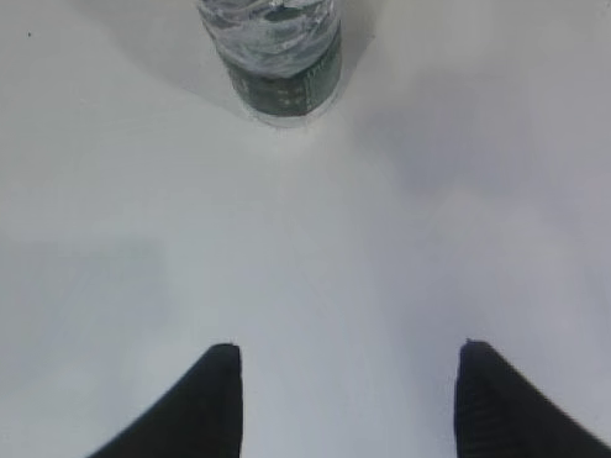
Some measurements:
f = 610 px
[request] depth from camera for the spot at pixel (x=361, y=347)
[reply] 0.320 m.
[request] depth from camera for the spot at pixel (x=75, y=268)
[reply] 0.339 m.
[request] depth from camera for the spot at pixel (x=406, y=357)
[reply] 0.318 m.
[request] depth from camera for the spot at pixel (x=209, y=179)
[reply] 0.341 m.
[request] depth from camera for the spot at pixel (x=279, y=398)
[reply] 0.320 m.
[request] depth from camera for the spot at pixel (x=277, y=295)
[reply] 0.328 m.
